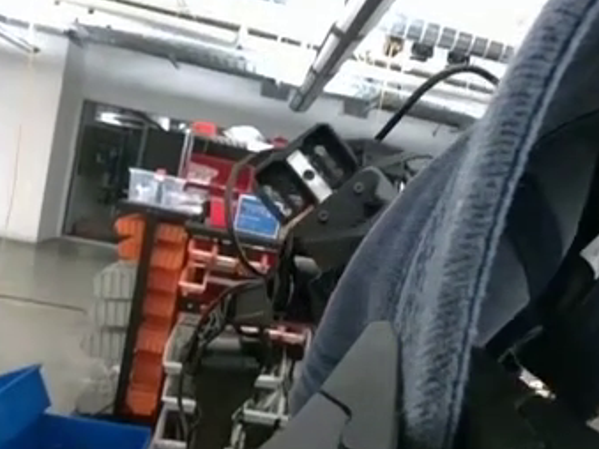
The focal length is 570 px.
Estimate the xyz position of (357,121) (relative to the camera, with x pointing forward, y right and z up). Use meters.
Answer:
(5.467, 0.565, 0.978)

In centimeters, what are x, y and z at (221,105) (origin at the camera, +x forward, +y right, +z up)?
(559.1, -72.8, 113.2)

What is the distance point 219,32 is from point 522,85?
5.308 metres

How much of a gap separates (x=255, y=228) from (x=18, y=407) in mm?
1265

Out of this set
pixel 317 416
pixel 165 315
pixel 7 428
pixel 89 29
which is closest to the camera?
pixel 317 416

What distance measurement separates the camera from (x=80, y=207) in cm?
582.0

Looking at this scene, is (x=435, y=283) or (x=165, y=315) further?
(x=165, y=315)

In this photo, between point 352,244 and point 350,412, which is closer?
point 350,412

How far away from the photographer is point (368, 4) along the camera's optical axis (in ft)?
8.690

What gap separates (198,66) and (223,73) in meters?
0.239

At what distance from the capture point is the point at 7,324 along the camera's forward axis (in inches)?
170.19

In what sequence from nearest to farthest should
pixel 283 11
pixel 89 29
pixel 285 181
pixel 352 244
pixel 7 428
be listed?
pixel 352 244 → pixel 285 181 → pixel 7 428 → pixel 283 11 → pixel 89 29

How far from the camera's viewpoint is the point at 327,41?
11.733 ft

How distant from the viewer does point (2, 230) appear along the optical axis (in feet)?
18.638

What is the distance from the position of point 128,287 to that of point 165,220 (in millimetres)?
395

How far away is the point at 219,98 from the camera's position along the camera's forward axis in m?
5.598

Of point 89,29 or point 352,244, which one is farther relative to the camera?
point 89,29

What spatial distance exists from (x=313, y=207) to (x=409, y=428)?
263mm

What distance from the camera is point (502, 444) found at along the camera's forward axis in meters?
0.059

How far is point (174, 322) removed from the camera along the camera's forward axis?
280.6 centimetres

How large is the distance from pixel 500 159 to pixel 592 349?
4.23 inches

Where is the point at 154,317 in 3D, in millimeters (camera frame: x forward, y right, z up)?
(2850, -702, -457)

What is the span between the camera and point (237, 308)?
0.589 metres
